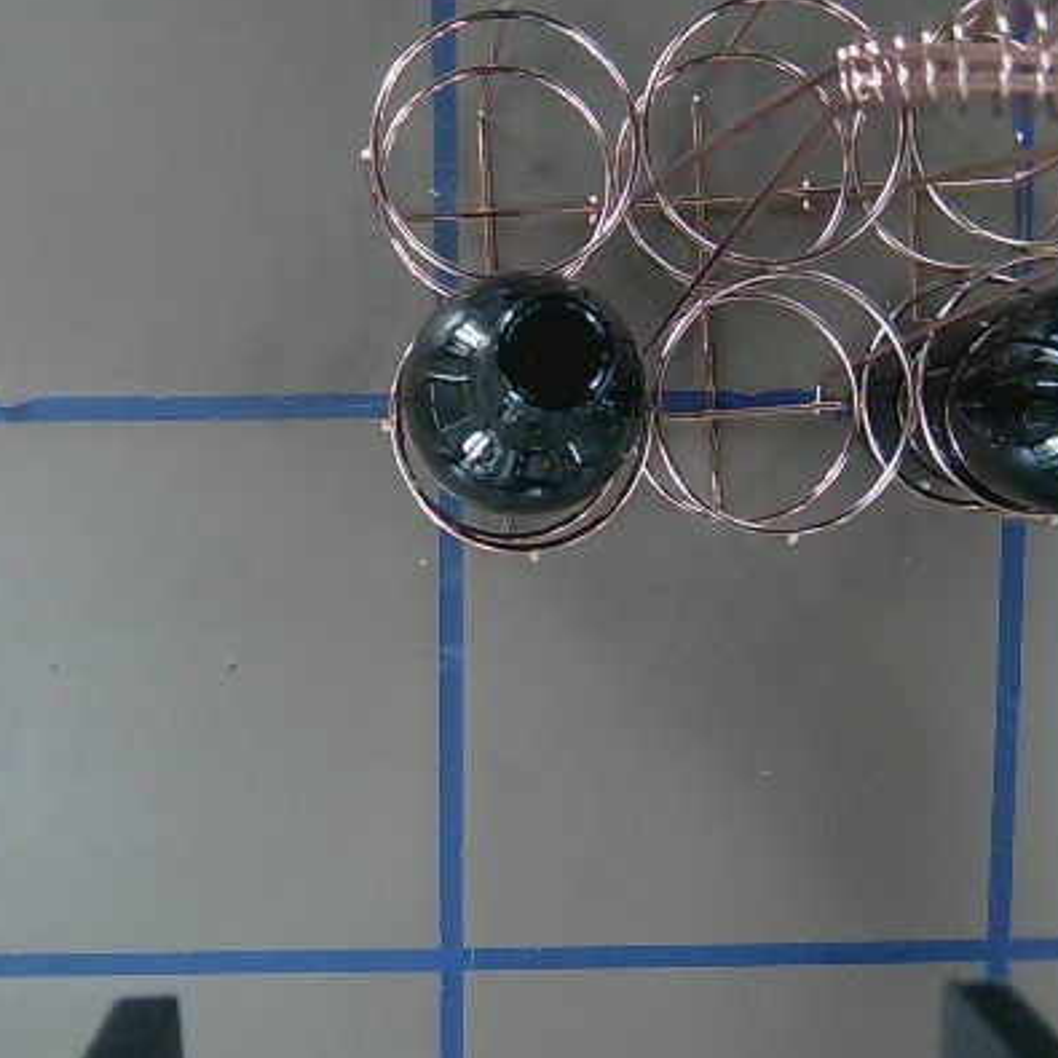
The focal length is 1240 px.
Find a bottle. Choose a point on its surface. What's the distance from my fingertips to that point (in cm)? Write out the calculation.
Where the fingertips would meet: pixel (554, 1015), depth ≈ 16.0 cm
Bottle: pixel (523, 376), depth ≈ 26.3 cm
Ahead = object depth − fingertip depth = 26.3 − 16.0 = 10.3 cm
Right of the fingertips ≈ 0.0 cm
Down from the fingertips ≈ -9.7 cm
Distance = √(ahead² + right² + down²) = √(10.3² + 0.0² + (-9.7)²) = 14.1 cm
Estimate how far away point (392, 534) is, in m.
0.523
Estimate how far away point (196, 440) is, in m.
0.519
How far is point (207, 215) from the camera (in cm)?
51.1
